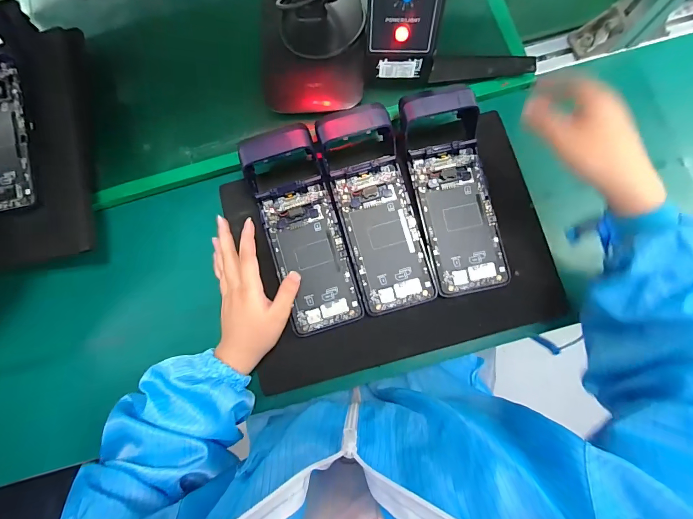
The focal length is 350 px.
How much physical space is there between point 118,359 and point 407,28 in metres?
0.532

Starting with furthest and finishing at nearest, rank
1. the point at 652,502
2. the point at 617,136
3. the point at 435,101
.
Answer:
the point at 435,101, the point at 617,136, the point at 652,502

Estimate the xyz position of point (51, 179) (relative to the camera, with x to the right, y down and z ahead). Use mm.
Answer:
(-311, -84, 366)

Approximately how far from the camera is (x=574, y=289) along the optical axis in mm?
370

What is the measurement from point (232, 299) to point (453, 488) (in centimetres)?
24.7

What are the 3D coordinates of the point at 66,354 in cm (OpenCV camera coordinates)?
(-36.0, 12.2, 44.7)

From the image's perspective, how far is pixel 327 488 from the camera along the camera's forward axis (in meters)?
0.247

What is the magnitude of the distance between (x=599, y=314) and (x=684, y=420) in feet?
0.366

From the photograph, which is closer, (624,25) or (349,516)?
(349,516)

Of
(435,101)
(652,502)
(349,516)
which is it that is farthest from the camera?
(435,101)

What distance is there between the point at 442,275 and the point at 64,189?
1.347ft

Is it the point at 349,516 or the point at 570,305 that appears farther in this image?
the point at 570,305

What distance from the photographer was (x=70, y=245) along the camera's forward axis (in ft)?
1.184

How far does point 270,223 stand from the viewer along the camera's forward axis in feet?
1.286

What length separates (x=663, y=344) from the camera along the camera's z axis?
27.5 cm

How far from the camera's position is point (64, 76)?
15.12 inches

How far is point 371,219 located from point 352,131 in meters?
0.097

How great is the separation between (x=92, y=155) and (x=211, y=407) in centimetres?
31.6

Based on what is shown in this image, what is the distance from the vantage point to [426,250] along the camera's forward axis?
383mm

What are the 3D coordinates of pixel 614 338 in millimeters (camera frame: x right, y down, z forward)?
(240, 71, 312)

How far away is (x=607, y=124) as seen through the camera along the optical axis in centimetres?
27.4

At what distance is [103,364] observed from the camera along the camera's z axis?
463 mm

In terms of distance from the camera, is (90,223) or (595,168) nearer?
(595,168)
